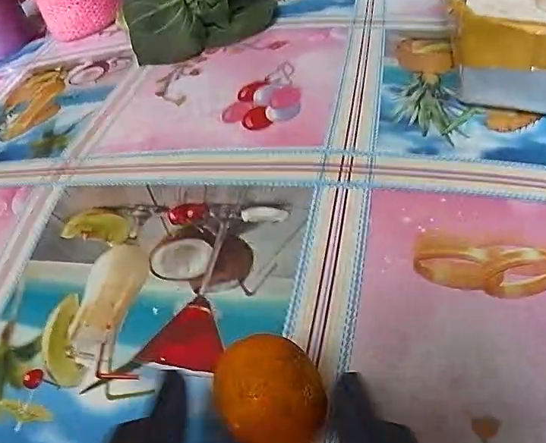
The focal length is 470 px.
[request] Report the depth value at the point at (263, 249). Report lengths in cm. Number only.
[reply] 16.9
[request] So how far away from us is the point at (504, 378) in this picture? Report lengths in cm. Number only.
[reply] 12.1
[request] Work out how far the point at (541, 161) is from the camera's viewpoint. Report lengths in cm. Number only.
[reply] 17.5
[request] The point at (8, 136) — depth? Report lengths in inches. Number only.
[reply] 10.8
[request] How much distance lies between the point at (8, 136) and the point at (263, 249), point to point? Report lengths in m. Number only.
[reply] 0.214
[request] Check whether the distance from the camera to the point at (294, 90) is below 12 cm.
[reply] Nope.
